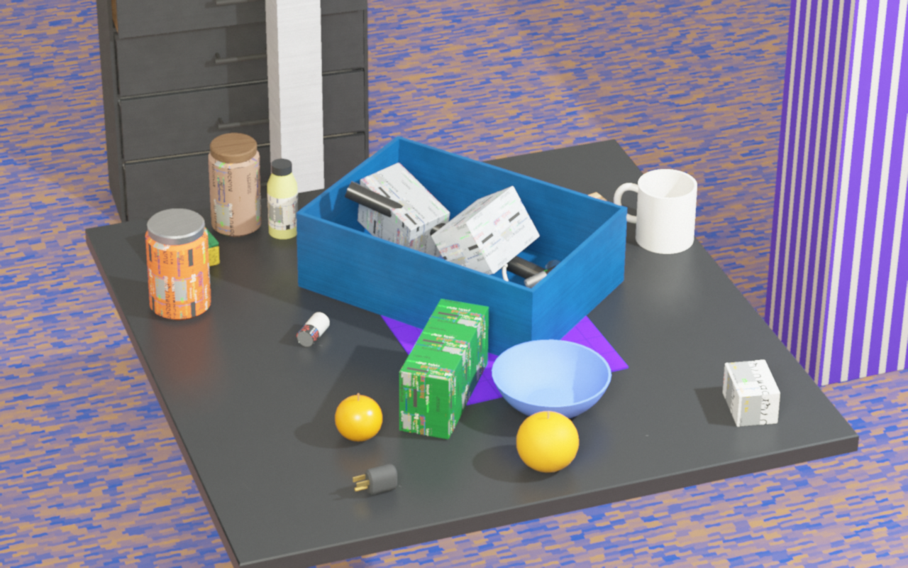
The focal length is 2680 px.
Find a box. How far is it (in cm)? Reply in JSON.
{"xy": [750, 392], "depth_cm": 347.5}
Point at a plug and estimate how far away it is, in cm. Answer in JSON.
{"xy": [377, 479], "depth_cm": 334.5}
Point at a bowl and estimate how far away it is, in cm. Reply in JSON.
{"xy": [551, 377], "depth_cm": 356.6}
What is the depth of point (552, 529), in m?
4.586
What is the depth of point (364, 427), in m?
3.428
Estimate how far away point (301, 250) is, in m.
3.735
